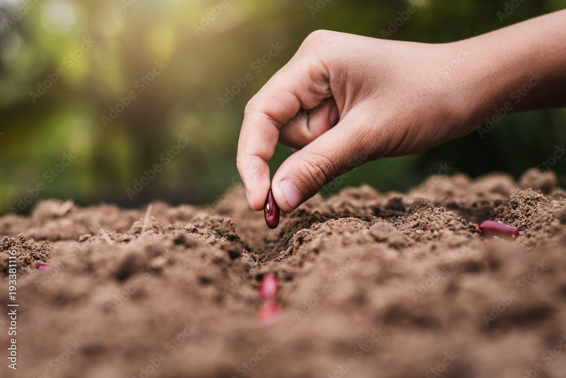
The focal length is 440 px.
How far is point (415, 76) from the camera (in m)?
0.183
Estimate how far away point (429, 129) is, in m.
0.191
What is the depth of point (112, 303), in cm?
11.8
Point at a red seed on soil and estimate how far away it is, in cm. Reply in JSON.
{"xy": [271, 211], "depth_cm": 18.2}
